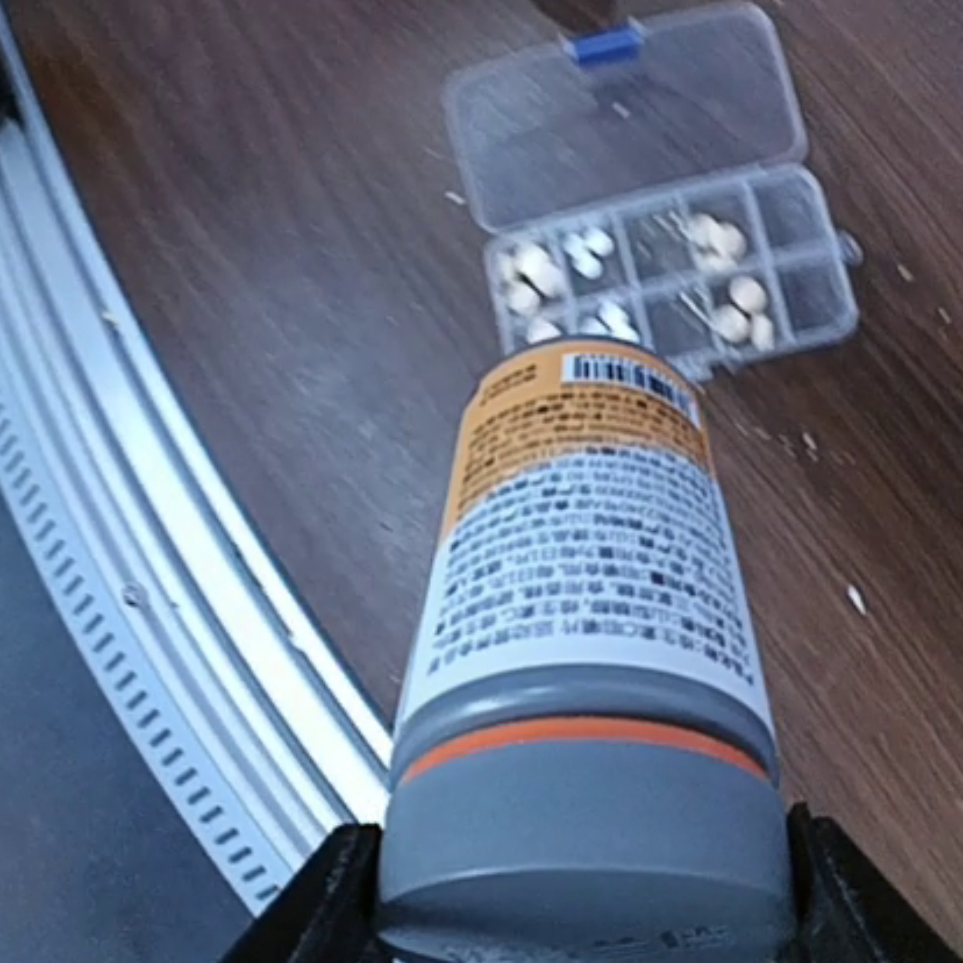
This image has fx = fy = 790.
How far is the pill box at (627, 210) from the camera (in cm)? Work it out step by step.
True size: about 12.8 cm
Edge pixels: (487, 246), (803, 167)
Size in pixels = sqrt((803 - 487)^2 + (246 - 167)^2) = 326 px
Depth = focal length * true size / size in pixels = 790 * 12.8 / 326 = 31.0 cm
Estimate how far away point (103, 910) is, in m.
0.33
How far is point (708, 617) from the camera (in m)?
0.10
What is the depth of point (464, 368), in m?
0.31
